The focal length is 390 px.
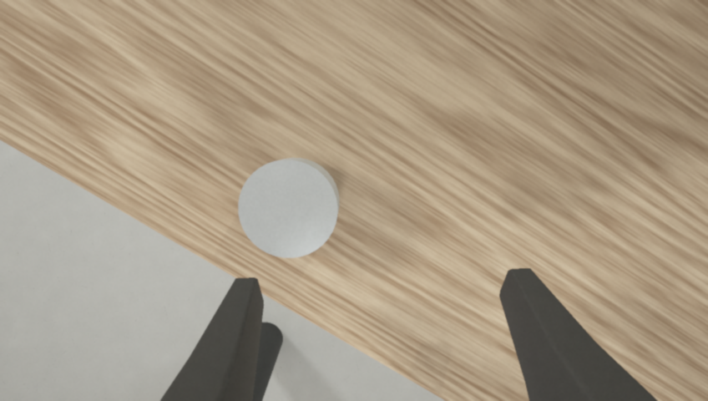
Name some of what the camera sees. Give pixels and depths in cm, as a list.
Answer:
- cap (289,207): 12.1 cm

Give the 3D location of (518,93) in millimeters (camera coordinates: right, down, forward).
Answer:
(56, -36, 133)

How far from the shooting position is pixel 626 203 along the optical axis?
13.9 cm

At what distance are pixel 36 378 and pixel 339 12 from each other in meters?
1.32

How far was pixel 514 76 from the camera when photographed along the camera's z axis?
0.13 meters

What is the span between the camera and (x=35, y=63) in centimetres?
13.1

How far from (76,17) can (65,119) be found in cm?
3.4

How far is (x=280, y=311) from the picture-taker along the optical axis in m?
1.00

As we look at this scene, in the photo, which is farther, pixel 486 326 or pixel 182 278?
pixel 182 278

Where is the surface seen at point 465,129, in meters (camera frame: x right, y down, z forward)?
(0.038, -0.024, 0.135)

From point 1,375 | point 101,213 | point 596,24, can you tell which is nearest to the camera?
point 596,24

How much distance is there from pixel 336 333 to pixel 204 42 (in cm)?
11.2

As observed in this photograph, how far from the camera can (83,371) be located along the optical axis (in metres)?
1.02

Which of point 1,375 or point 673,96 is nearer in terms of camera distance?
point 673,96

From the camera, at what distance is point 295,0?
0.13m

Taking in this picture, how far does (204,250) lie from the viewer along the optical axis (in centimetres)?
14.1

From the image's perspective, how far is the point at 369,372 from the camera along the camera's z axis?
1026 mm

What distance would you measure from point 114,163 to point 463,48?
125 mm
